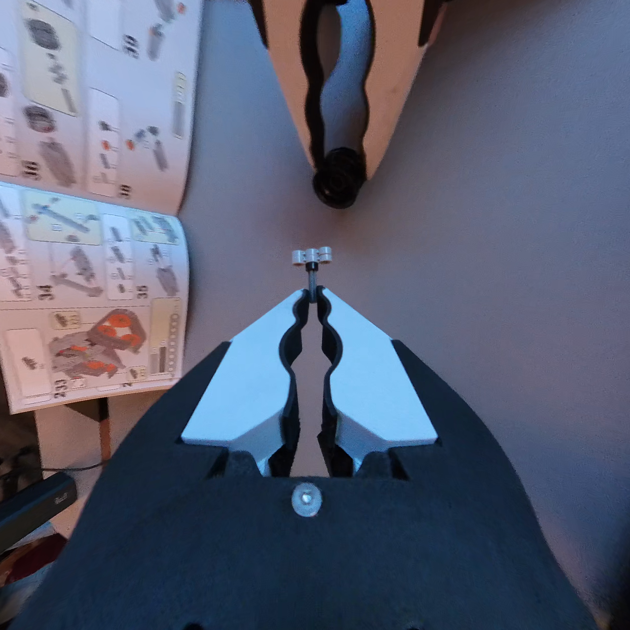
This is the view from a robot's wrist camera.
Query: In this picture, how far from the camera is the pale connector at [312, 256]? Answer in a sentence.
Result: In camera coordinates, the pale connector at [312, 256] has a depth of 150 millimeters.
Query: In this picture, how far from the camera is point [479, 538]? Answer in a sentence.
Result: In camera coordinates, point [479, 538] has a depth of 45 millimeters.
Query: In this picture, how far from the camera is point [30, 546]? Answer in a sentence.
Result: In camera coordinates, point [30, 546] has a depth of 1799 millimeters.
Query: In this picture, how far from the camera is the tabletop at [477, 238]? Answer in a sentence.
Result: In camera coordinates, the tabletop at [477, 238] has a depth of 172 millimeters.
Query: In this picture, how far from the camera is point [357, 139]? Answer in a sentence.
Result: In camera coordinates, point [357, 139] has a depth of 188 millimeters.
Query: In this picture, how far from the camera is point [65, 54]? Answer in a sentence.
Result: In camera coordinates, point [65, 54] has a depth of 171 millimeters.
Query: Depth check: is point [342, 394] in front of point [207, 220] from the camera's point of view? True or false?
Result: True.
